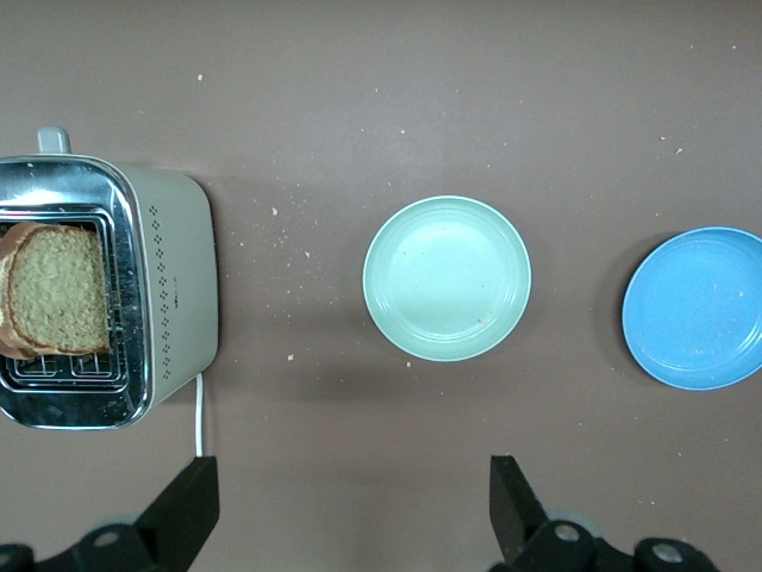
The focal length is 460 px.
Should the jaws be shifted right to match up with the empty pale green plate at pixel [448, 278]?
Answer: Yep.
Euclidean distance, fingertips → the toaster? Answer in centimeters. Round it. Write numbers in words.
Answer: Thirty-six centimetres.
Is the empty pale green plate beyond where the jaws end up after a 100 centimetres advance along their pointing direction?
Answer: Nope.
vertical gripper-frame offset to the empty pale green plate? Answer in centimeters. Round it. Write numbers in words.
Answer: Up by four centimetres.
